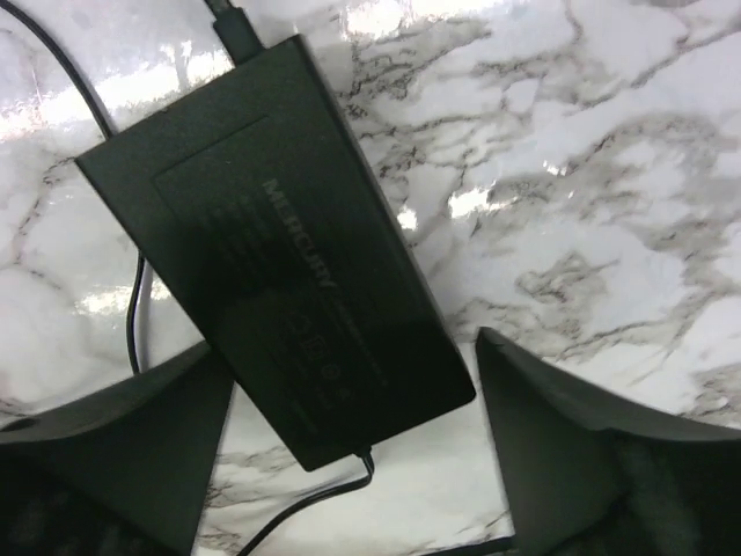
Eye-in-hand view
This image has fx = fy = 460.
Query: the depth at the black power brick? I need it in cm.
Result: Around 10.3 centimetres
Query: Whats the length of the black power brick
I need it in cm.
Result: Around 10.2 centimetres
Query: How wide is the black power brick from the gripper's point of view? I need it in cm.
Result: Around 5.7 centimetres
